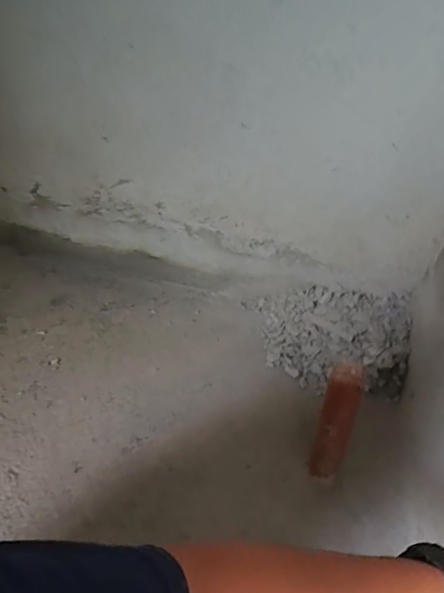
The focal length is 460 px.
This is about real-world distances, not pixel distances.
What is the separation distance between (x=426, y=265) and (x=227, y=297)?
21.40 inches

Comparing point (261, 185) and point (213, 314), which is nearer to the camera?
point (261, 185)

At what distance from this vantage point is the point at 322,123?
1022 millimetres

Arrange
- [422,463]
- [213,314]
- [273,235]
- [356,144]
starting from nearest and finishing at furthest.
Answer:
[422,463], [356,144], [273,235], [213,314]

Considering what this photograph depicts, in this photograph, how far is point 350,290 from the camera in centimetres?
120.6

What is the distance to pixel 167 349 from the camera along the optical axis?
118.5 centimetres

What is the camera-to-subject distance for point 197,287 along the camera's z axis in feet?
4.601

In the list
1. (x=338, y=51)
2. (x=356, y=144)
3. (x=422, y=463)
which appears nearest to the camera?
(x=422, y=463)

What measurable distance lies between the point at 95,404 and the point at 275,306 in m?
0.538

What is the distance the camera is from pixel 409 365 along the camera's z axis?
109.7 centimetres

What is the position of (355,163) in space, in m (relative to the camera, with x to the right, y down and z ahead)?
(0.311, -0.310, 1.068)

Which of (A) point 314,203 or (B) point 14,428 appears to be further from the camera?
(A) point 314,203

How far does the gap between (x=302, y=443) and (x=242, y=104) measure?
0.787 m

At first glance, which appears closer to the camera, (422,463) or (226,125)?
(422,463)

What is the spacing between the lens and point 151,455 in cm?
92.2

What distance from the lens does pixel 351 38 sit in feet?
2.987

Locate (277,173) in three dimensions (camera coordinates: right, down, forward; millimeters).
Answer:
(135, -301, 1119)

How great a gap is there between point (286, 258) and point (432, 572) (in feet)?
2.973

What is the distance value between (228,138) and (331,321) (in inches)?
20.91

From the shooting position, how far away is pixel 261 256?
124.6 cm

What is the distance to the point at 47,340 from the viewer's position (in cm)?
120.7

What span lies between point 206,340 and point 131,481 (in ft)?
1.445

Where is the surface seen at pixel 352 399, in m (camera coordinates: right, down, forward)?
(0.209, 0.165, 0.736)
